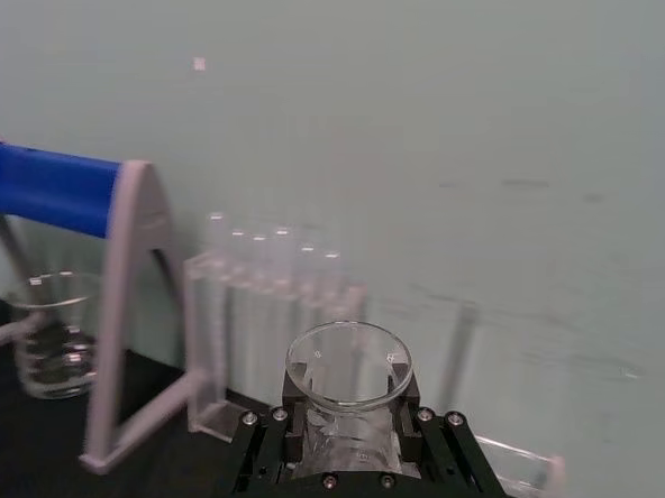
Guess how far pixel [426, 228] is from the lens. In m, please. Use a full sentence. The estimated depth of pixel [426, 228] from the camera is 0.371 m.
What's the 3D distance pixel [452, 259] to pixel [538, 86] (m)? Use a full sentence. Pixel [452, 259] and pixel [538, 86] sit about 0.145 m from each other.
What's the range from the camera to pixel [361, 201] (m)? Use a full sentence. The distance between the lens and pixel [361, 201] is 0.389 m.
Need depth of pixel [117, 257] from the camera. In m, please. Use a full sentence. Pixel [117, 257] lies at roughly 0.373 m from the camera.
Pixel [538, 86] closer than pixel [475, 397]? yes
